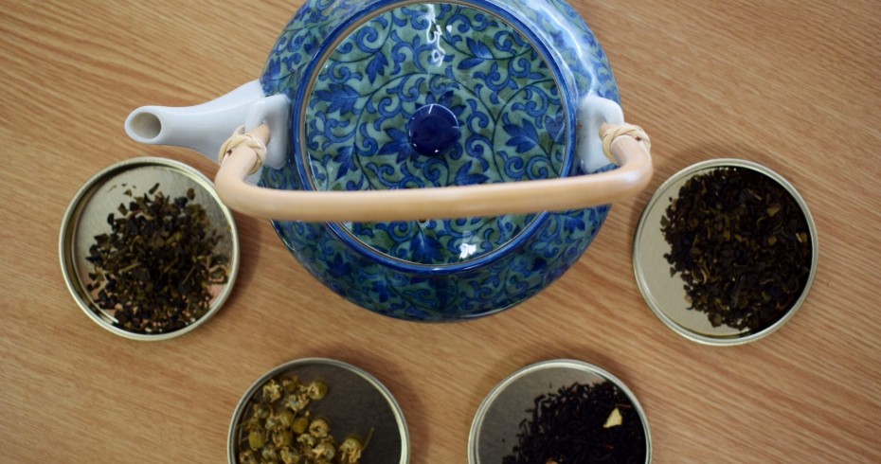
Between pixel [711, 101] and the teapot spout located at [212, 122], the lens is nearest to the teapot spout located at [212, 122].
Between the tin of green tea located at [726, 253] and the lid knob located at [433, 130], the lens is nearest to the lid knob.
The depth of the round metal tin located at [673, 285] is 37.0 cm.
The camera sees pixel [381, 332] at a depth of 37.5 cm.
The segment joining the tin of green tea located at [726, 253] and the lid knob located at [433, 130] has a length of 17.3 cm.
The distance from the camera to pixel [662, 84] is 36.8 cm.
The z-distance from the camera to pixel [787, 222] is 36.8 cm.
